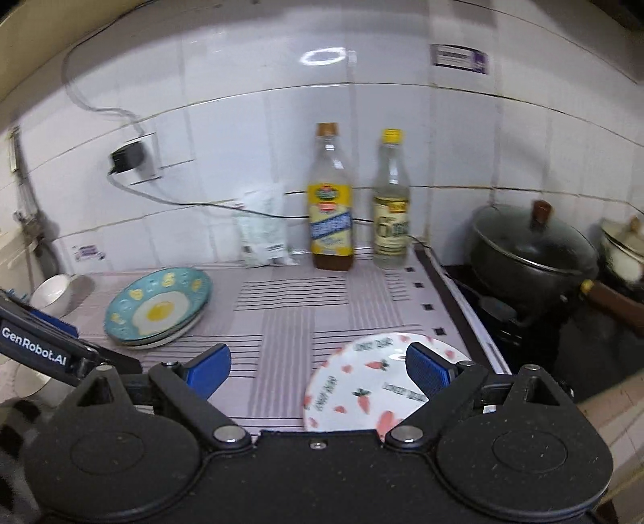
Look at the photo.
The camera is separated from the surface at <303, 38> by 39 cm.
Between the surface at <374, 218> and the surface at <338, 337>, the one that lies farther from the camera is the surface at <374, 218>.
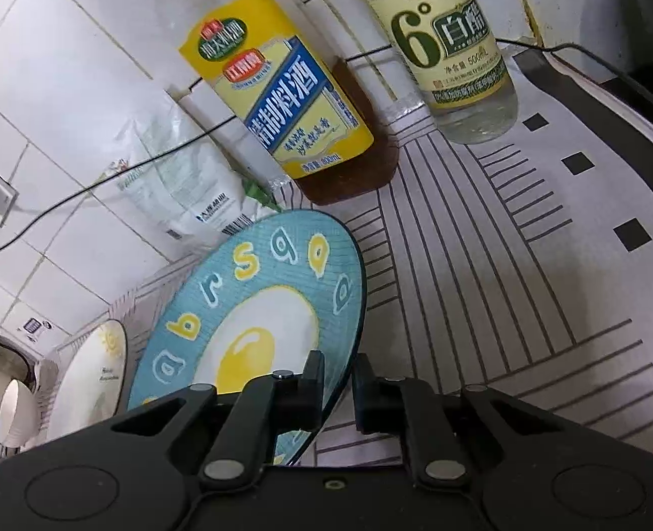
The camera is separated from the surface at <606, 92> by 18 cm.
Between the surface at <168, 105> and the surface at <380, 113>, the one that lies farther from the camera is the surface at <380, 113>.
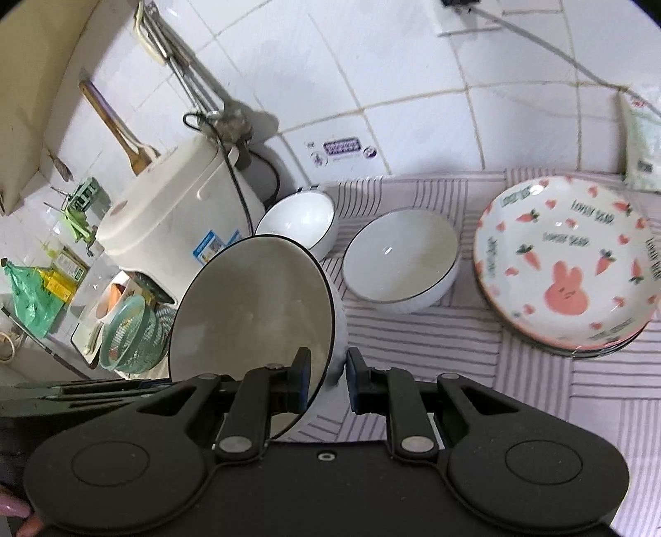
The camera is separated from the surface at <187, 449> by 5 cm.
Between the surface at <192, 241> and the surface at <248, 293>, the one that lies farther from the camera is the surface at <192, 241>.
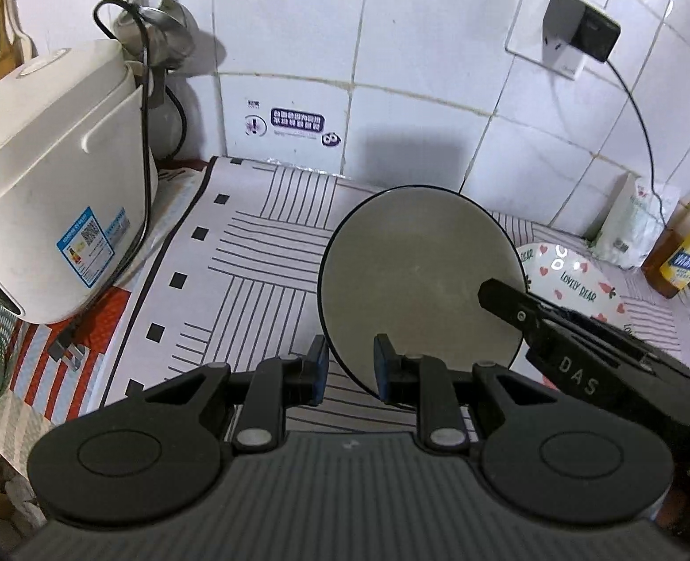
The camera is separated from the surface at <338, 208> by 35 cm.
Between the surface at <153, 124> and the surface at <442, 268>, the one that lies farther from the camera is the surface at <153, 124>.
